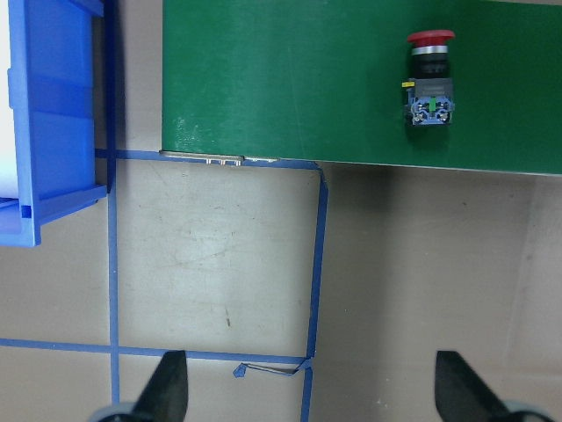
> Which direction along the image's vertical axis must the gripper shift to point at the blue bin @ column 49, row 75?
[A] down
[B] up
B
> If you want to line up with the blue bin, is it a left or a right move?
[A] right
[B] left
B
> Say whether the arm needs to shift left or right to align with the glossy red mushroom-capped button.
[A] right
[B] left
A
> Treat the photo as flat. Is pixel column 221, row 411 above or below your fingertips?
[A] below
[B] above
A
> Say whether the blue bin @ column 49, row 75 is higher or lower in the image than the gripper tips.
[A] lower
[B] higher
B
